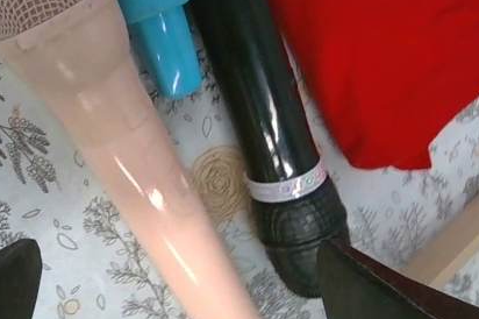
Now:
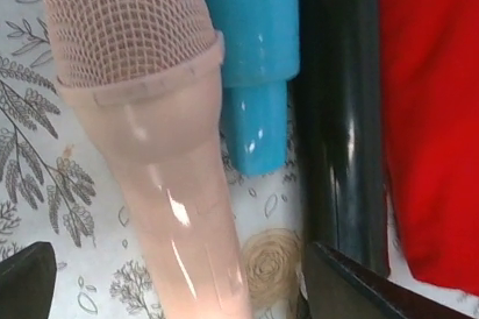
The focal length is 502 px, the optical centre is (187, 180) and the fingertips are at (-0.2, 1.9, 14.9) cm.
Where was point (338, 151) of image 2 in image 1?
[246, 65]
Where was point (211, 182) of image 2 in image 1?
[135, 99]
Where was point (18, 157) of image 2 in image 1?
out of view
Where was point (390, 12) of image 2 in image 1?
out of view
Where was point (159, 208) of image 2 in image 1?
[99, 135]
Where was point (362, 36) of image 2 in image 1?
out of view
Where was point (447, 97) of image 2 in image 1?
out of view
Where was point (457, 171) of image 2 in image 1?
[357, 60]
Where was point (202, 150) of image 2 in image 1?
[120, 72]
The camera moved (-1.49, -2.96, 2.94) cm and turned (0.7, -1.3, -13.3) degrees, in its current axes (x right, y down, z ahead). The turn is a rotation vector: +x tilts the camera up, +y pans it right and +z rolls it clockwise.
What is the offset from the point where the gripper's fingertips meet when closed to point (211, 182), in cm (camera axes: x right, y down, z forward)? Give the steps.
Match in image 1: (135, 99)
Lens distortion: small
With the camera's turn undone = (135, 99) rotated by (-0.7, 1.3, 13.3) degrees = (166, 97)
Shift in y = 97 - 182 = -85 px
Pixels from centre = 97 - 180 = -83 px
Depth = (focal length * move down - pixels from centre * move ahead) / shift = (502 * (-2.96) - (-83) * 2.94) / (-85) = (-1485.92 - (-244.02)) / (-85) = -1241.9 / (-85) = 14.6 cm
Right of the camera = (x - centre x) * depth / focal length = (211 - 187) * 14.6 / 502 = 0.7 cm
Down from the camera = (y - centre y) * depth / focal length = (182 - 180) * 14.6 / 502 = 0.1 cm
From the fingertips = (right, down, depth) - fingertips = (0.7, 0.1, 14.6) - (-0.2, 1.9, 14.9) = (0.9, -1.8, -0.3) cm
Is that point where the fingertips would close? maybe
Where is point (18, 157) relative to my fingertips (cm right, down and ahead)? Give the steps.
Match in image 1: out of view, so can't triangulate
Depth ≈ 16.4 cm
Right of the camera = (x - centre x) * depth / focal length = (18 - 187) * 16.4 / 502 = -5.5 cm
Down from the camera = (y - centre y) * depth / focal length = (157 - 180) * 16.4 / 502 = -0.8 cm
From the fingertips = (right, down, depth) - fingertips = (-5.5, -0.8, 16.4) - (-0.2, 1.9, 14.9) = (-5.3, -2.7, 1.5) cm
Is that point where the fingertips would close? no
